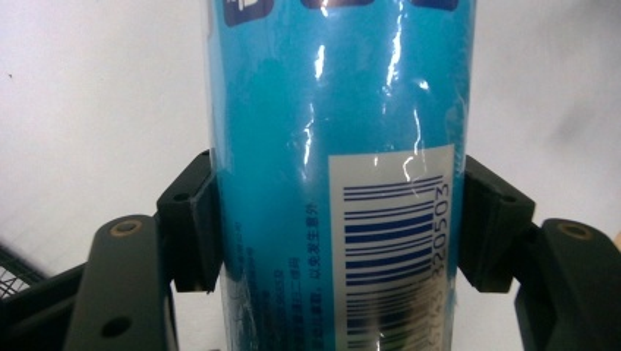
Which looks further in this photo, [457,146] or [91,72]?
[91,72]

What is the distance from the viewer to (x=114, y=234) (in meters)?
0.07

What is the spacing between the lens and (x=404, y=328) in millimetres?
75

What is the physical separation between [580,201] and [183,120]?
25.4 cm

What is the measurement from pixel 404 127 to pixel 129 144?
0.600 feet

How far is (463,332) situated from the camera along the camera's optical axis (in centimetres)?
19.8

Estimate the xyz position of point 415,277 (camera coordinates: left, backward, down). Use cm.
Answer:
(-2.4, -7.3, 2.3)

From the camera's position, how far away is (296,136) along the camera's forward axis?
6.4cm

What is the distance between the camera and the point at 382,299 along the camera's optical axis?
71 mm

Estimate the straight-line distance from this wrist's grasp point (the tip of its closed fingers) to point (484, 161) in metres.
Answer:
0.13

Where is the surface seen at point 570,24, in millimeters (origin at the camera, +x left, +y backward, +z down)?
(-165, -201, -97)

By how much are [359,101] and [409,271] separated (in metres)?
0.04

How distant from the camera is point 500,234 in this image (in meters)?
0.08

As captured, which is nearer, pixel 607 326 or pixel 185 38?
pixel 607 326

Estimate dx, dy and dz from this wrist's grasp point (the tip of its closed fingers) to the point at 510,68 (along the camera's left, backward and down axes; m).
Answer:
(-0.116, -0.088, -0.070)

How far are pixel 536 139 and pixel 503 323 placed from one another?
11.9cm

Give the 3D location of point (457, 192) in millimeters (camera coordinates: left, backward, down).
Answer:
(-36, -77, 4)

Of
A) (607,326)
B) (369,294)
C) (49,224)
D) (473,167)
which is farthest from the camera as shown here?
(49,224)

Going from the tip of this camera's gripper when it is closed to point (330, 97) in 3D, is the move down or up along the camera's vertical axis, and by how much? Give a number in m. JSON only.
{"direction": "up", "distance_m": 0.017}

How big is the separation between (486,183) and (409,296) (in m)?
0.04

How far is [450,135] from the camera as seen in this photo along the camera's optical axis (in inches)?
2.71

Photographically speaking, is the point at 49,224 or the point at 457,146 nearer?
the point at 457,146

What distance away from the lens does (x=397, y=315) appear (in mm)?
73

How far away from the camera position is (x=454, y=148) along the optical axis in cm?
7.1

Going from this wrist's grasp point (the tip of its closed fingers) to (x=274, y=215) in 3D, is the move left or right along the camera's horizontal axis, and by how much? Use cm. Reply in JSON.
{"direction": "left", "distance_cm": 1.8}

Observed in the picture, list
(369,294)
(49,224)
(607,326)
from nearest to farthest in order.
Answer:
1. (607,326)
2. (369,294)
3. (49,224)

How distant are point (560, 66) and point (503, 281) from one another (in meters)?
0.19
